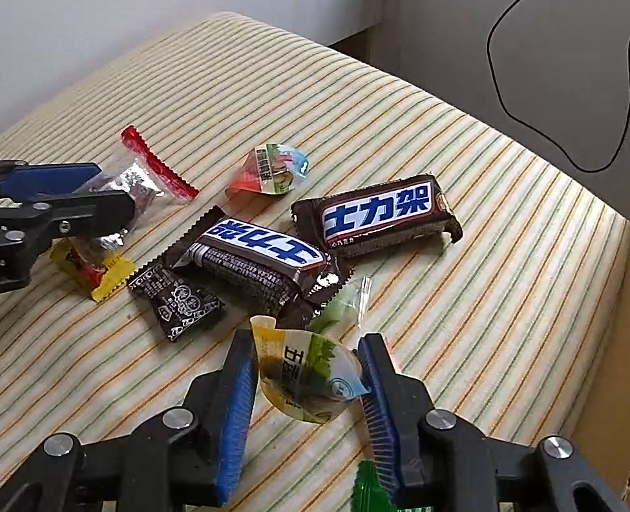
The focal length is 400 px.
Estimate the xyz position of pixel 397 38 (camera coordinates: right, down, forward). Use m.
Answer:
(0.137, -0.352, 0.571)

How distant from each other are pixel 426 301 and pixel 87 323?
0.159 m

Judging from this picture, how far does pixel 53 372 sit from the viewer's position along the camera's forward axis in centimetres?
15.2

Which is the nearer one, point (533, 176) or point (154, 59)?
point (533, 176)

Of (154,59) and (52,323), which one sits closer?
(52,323)

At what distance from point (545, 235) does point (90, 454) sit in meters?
0.219

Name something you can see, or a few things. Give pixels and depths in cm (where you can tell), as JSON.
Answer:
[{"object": "green wrapper", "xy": [385, 501]}, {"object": "small black packet", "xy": [178, 302], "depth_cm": 16.7}, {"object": "red jelly cup", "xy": [268, 170], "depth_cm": 19.4}, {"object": "yellow-green jelly cup", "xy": [311, 375], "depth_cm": 10.0}]

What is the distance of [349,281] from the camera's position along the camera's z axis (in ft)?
0.571

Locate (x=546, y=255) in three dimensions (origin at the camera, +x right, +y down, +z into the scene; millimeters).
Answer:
(122, 0, 185)

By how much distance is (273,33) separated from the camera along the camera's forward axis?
302 mm

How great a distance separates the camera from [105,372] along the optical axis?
0.154 m

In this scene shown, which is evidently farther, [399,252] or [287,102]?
[287,102]

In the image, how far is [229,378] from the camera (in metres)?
0.094

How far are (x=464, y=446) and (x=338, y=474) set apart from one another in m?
0.082

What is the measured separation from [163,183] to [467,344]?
0.526 ft

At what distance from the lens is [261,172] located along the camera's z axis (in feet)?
0.638

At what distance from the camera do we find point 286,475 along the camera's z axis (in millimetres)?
135

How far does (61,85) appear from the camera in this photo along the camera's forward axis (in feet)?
0.947
